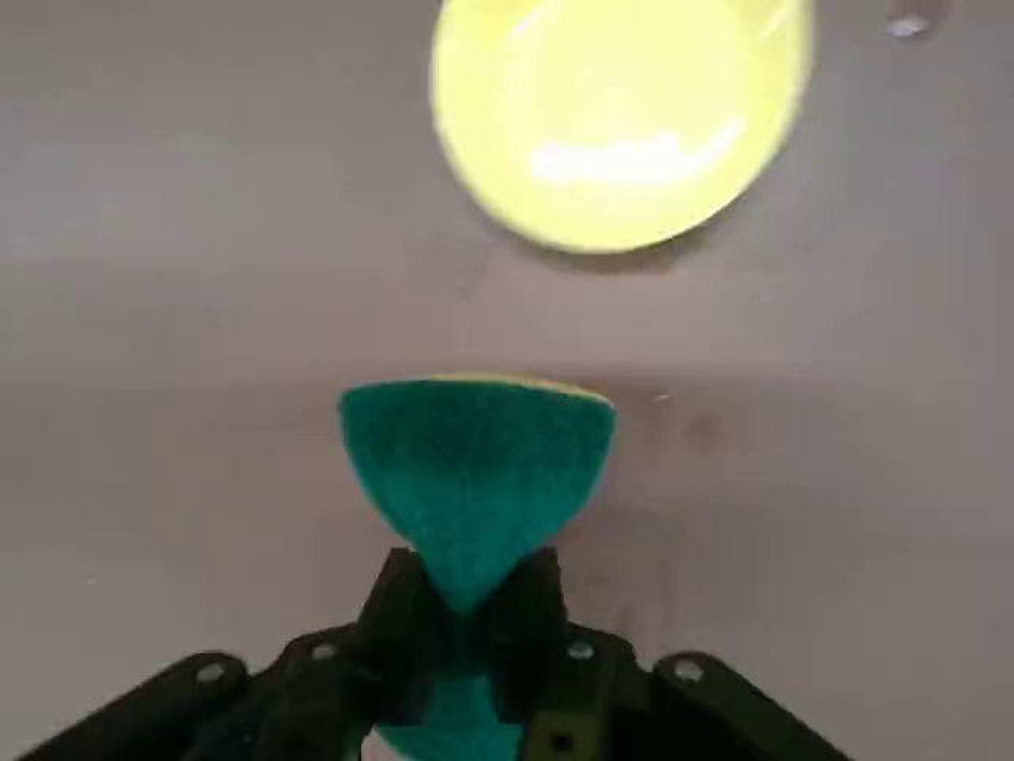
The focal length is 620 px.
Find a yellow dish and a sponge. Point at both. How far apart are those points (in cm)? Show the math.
Yellow dish: at (604, 122), depth ≈ 23.5 cm
Sponge: at (477, 463), depth ≈ 13.0 cm
Offset across the image ≈ 12.5 cm
Depth offset = 23.5 − 13.0 = 10.5 cm
Total distance = √(offset across the image² + depth offset²) = √(12.5² + 10.5²) = 16.3 cm
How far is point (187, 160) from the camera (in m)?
0.281
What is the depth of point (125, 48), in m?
0.278
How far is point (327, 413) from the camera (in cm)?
28.8
